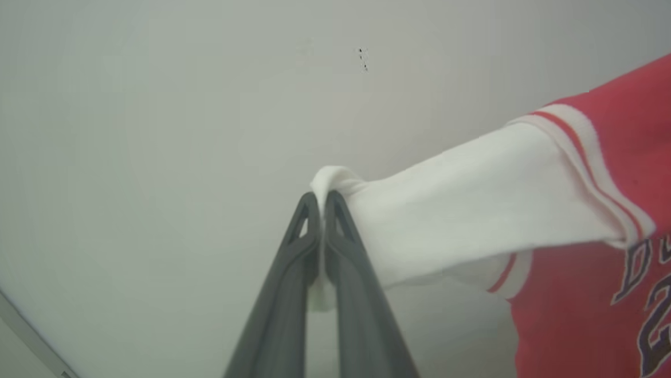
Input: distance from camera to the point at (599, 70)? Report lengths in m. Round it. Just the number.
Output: 0.46
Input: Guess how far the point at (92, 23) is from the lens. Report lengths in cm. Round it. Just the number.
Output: 39
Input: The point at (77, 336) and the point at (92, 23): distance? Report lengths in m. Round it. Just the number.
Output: 0.61
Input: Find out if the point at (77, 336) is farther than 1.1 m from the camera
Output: No.
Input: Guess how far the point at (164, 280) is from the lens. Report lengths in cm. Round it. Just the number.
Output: 56
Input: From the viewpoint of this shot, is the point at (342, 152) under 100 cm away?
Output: Yes.
